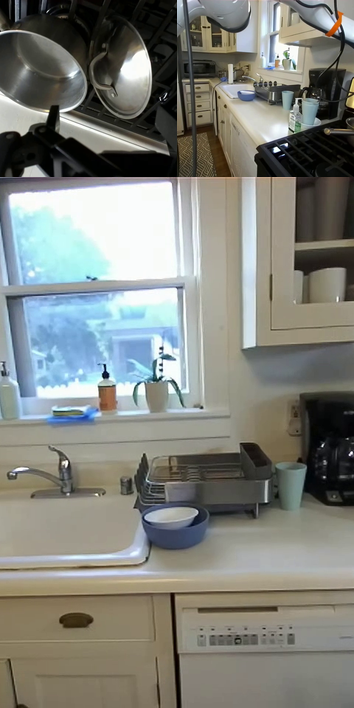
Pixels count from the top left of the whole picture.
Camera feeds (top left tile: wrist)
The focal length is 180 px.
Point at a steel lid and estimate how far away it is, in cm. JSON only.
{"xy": [125, 74], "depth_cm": 30.4}
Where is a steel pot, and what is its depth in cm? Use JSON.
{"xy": [34, 64], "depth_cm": 42.2}
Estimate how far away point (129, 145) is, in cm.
60.4
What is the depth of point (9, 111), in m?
0.561
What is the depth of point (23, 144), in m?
0.109
